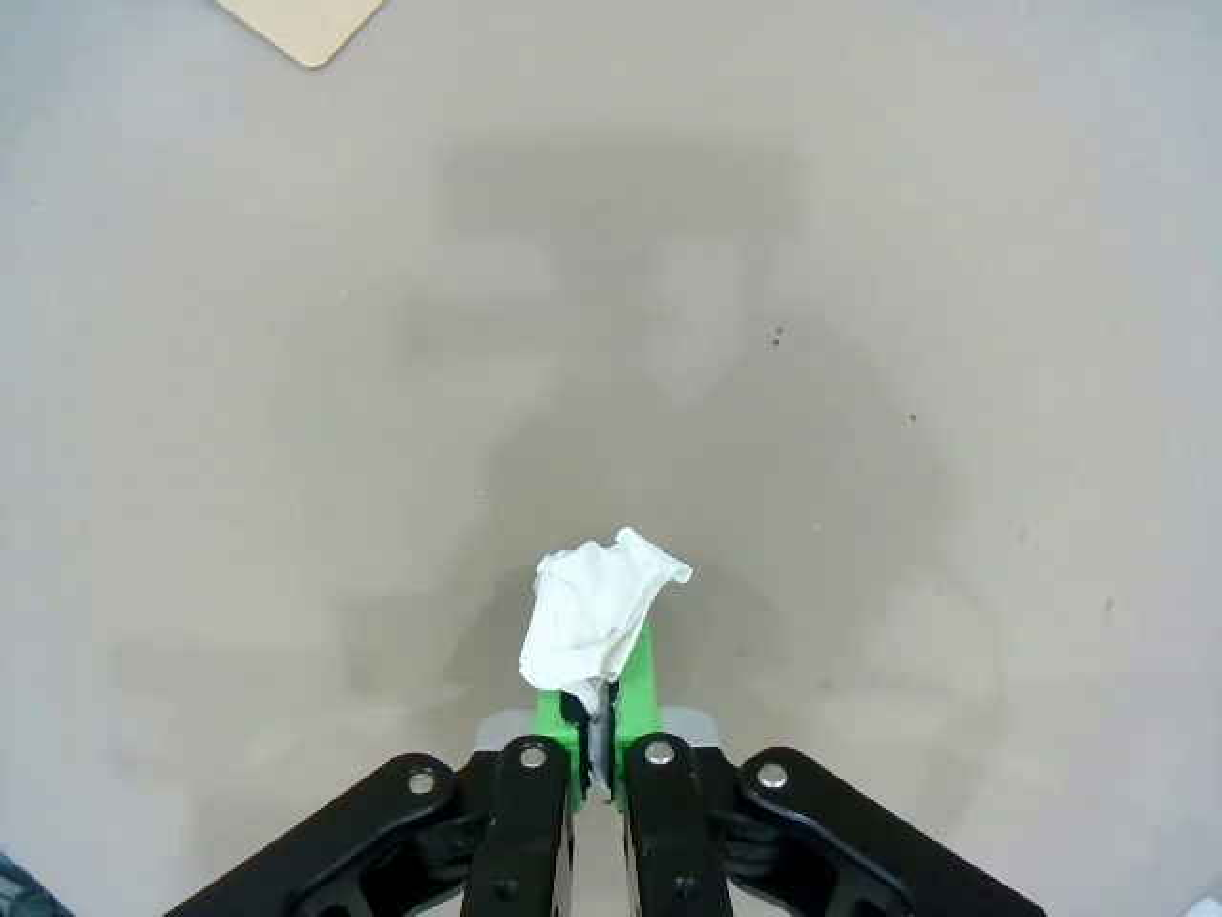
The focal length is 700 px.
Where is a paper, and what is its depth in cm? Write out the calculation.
Location: (596, 591)
Edge pixels: (539, 687), (637, 536)
Apparent size = sqrt((637 - 539)^2 + (687 - 536)^2) = 180 px
Physical size ≈ 3.4 cm
Distance from the camera = focal length * physical size / apparent size = 700 * 3.4 / 180 = 13.2 cm
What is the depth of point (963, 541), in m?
0.16
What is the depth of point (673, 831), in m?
0.08
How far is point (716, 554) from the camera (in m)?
0.16
